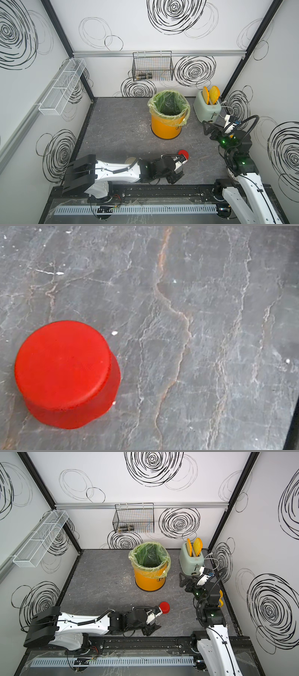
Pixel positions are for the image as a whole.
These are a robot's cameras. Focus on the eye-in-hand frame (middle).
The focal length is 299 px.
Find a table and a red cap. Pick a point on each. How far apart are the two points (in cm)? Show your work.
Table: at (161, 261), depth ≈ 28.7 cm
Red cap: at (67, 373), depth ≈ 20.1 cm
Offset across the image ≈ 11.7 cm
Depth offset = 28.7 − 20.1 = 8.6 cm
Distance = √(offset across the image² + depth offset²) = √(11.7² + 8.6²) = 14.5 cm
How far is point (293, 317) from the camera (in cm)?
27.2
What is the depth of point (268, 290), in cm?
28.3
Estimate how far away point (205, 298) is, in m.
0.27
